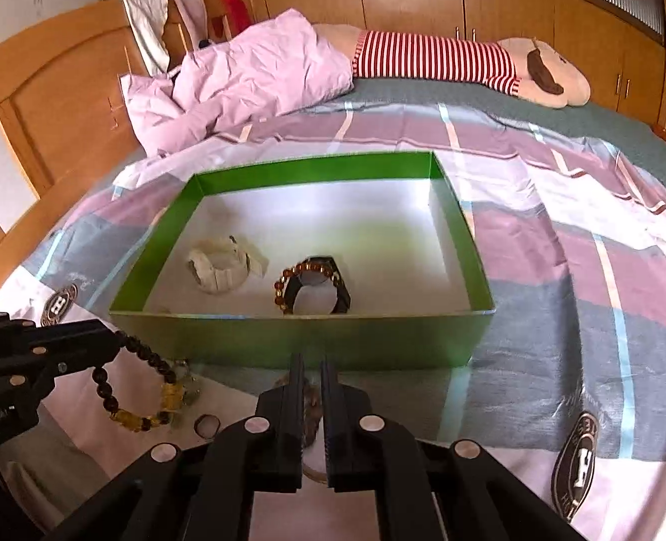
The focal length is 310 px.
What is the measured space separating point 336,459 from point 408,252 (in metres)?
0.248

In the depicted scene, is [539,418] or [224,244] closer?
[539,418]

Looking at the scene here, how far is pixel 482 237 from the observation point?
11.79 inches

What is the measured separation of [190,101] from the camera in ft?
1.874

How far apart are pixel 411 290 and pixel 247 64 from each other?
0.634 meters

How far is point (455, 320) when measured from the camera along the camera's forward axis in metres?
0.164

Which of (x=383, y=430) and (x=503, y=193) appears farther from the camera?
(x=503, y=193)

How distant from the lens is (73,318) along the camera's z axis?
0.935 feet

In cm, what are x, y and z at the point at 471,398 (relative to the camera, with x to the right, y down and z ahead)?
(10.1, 9.0, 19.1)

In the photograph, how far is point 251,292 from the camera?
283 mm

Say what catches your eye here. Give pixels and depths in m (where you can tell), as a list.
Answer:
- green box (319,335): 0.183 m
- small loose ring (206,425)
- dark bead bracelet (139,385)
- white watch (223,266): 0.284 m
- amber bead bracelet (313,286)

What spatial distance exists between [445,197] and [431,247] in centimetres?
5.5

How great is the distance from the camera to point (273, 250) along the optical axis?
1.045 feet

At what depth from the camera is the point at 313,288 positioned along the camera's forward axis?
27.8 cm

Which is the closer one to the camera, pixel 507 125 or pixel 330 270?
pixel 330 270

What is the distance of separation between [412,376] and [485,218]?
0.688 ft

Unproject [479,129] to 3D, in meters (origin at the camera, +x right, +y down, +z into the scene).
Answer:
(0.284, -0.272, 0.500)

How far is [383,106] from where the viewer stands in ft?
1.932
